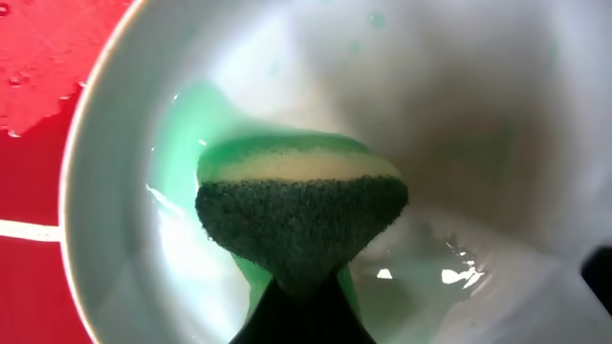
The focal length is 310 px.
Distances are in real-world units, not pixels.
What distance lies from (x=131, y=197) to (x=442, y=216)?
0.097 m

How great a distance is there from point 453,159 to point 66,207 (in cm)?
11.3

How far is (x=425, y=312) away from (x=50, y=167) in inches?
5.23

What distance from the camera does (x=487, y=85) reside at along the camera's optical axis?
90 mm

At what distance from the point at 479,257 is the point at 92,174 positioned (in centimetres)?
12.8

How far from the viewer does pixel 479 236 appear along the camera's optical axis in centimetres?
11.0

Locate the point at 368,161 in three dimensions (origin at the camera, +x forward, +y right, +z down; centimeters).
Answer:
(8.9, 1.8, -0.3)

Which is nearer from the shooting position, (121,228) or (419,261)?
(121,228)

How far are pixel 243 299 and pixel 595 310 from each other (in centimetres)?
13.3

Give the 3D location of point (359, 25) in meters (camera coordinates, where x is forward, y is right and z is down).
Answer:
(0.080, 0.014, -0.038)

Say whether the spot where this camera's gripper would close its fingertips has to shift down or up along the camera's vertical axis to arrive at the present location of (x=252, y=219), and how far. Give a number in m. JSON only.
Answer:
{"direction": "up", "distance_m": 0.022}

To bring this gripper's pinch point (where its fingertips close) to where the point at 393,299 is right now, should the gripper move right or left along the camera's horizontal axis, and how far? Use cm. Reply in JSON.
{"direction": "right", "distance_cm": 3.3}

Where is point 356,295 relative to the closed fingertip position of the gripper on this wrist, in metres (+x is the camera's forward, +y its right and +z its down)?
(0.017, 0.019, 0.011)

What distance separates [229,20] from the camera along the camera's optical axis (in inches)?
2.98

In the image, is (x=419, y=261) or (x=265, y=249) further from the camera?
(x=419, y=261)

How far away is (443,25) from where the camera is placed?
82 millimetres

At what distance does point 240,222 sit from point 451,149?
0.067 metres

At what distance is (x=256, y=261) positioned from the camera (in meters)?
0.083

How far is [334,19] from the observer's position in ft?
0.260

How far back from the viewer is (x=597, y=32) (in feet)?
0.280

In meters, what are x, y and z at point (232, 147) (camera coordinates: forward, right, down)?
(0.086, -0.020, -0.007)

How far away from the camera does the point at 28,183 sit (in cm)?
8.6

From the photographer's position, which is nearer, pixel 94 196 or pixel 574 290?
pixel 94 196

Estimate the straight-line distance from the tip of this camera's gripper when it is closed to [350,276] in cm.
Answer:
2.2

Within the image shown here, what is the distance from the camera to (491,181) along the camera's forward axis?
4.03 inches
